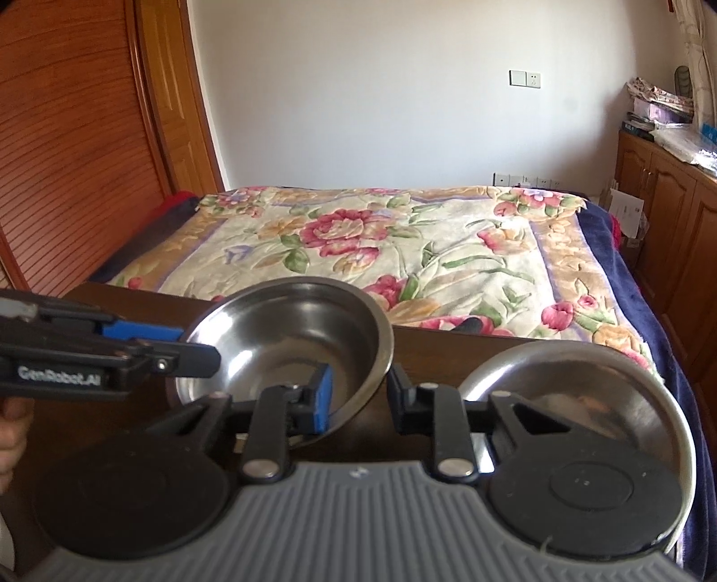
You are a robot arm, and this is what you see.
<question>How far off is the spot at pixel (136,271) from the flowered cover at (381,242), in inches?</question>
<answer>27.9 inches</answer>
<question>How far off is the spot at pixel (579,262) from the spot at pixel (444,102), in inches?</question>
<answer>49.2 inches</answer>
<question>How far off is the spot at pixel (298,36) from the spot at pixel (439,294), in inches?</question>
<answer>68.2 inches</answer>
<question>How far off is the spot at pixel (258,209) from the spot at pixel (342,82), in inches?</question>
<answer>40.0 inches</answer>
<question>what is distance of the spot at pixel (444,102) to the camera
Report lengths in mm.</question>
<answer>1521 millimetres</answer>
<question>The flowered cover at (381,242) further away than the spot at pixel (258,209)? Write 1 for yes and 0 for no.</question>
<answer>0</answer>
